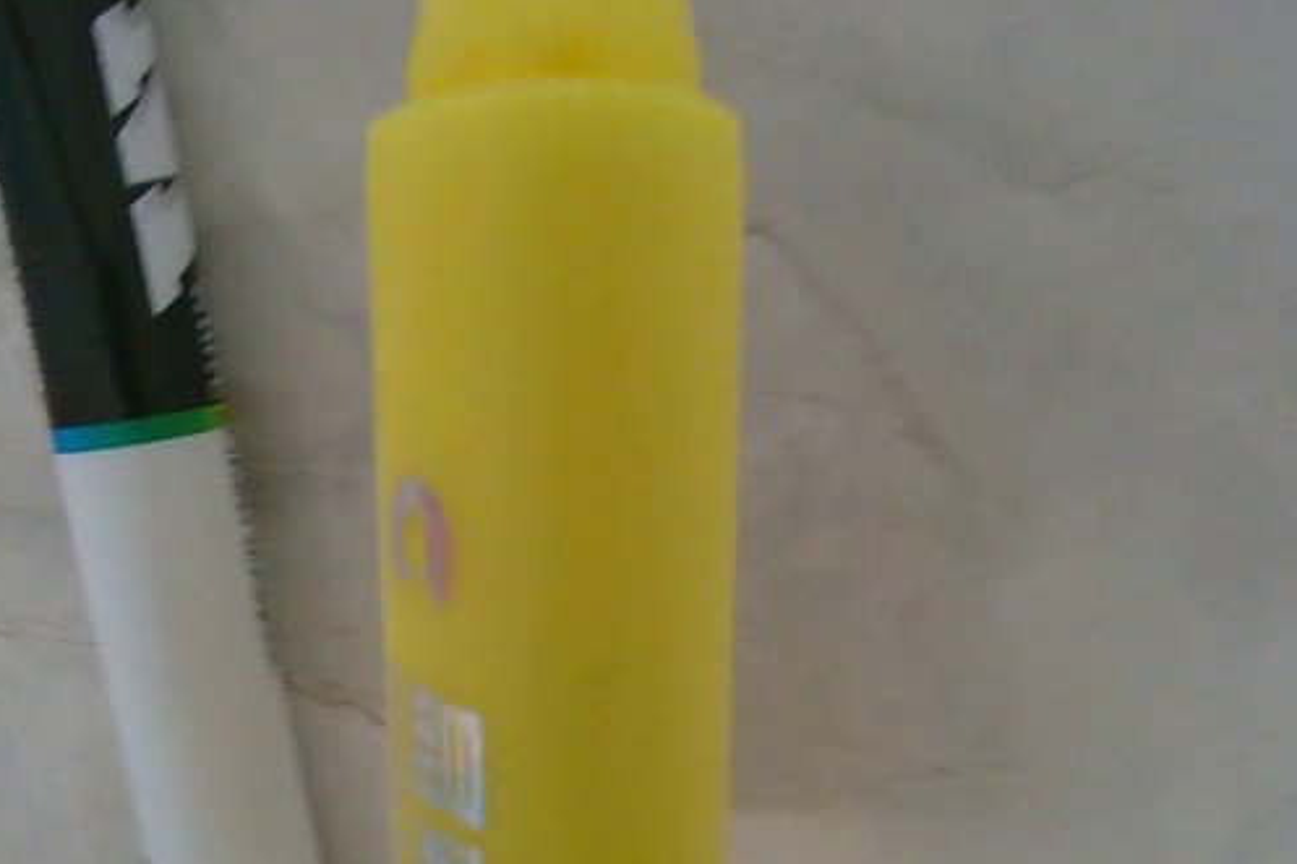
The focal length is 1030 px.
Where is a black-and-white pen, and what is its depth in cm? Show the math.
Location: (181, 669)
Edges: (57, 445), (225, 408)
Apparent size = sqrt((225 - 57)^2 + (445 - 408)^2) = 172 px
Actual size: about 1.5 cm
Distance from the camera = focal length * actual size / apparent size = 1030 * 1.5 / 172 = 9.0 cm
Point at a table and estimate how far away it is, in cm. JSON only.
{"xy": [1092, 434], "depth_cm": 8.8}
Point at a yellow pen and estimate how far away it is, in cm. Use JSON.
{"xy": [557, 434], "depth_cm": 4.6}
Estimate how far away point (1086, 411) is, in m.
0.088
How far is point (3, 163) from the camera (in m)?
0.087
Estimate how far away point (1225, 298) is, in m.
0.084
